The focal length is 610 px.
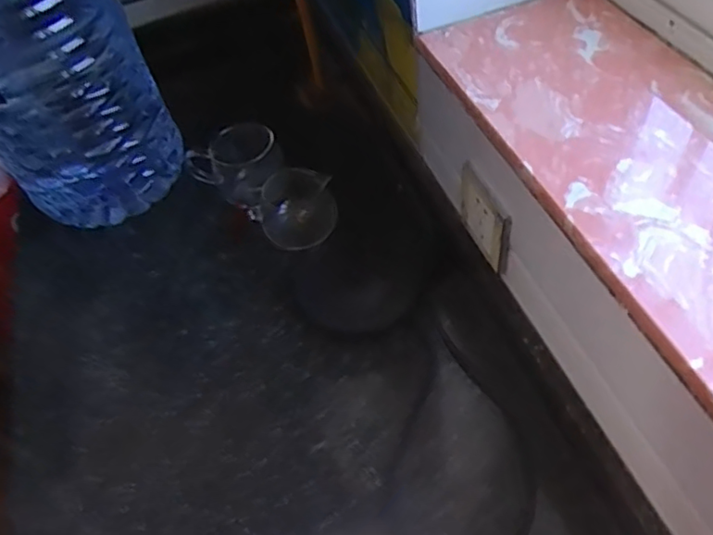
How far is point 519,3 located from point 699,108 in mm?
222

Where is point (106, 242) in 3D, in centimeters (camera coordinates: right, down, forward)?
(-31.8, -3.1, 78.2)

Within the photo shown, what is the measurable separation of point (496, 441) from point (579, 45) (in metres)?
0.385

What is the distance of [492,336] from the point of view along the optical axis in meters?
0.626

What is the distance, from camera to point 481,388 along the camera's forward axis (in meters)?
0.615

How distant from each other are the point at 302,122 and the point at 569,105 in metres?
0.522

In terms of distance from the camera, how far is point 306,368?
25.99 inches

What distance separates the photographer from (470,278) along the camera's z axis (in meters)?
0.673

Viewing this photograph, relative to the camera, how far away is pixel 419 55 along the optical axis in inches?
25.20

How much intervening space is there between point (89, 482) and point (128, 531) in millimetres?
74

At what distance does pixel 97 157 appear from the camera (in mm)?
715

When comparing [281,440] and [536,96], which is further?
[281,440]

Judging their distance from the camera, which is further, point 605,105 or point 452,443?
point 452,443

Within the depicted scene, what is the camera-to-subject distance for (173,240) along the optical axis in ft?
2.643

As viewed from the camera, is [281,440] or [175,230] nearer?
[281,440]

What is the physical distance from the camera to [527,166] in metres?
0.496

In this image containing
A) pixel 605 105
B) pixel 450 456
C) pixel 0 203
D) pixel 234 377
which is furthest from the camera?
pixel 0 203

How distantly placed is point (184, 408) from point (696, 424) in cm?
47.5

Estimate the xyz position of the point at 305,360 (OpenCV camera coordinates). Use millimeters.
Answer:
(-56, 101, 666)

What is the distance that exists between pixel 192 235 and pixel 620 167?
0.538m

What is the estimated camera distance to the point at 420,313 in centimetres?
68.8

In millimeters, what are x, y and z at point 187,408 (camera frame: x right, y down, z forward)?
(-178, 148, 646)

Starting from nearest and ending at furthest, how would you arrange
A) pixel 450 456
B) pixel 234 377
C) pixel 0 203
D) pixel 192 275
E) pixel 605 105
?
pixel 605 105 < pixel 450 456 < pixel 234 377 < pixel 192 275 < pixel 0 203
